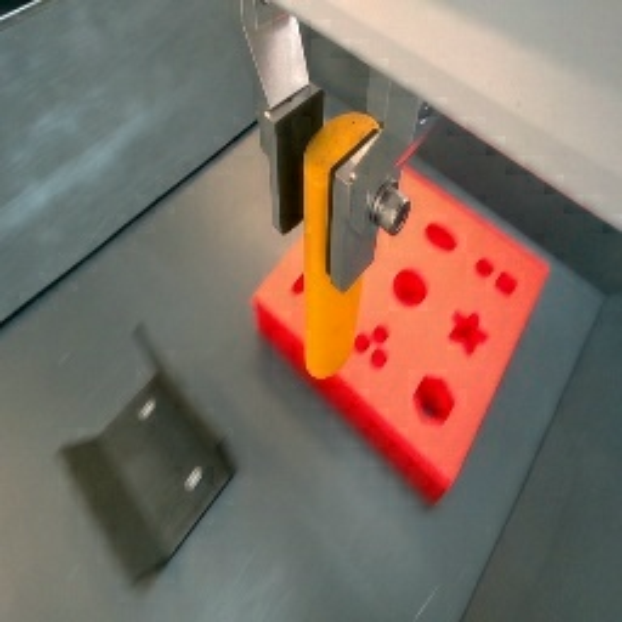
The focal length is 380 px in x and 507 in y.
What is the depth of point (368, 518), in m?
0.35
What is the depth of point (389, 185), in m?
0.11
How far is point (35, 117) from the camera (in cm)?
44.2
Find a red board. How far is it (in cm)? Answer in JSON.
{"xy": [448, 302], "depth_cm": 39.0}
